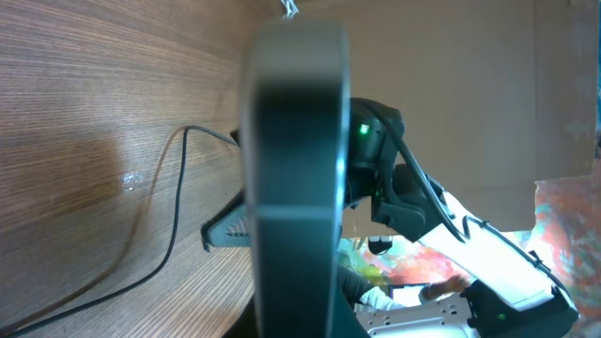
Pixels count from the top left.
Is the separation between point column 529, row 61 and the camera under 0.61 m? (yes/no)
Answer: no
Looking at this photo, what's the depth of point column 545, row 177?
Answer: 0.863 m
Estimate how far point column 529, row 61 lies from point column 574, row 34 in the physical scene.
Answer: 0.115 m
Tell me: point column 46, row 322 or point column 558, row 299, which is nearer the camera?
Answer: point column 46, row 322
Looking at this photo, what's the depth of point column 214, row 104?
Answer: 0.447 m
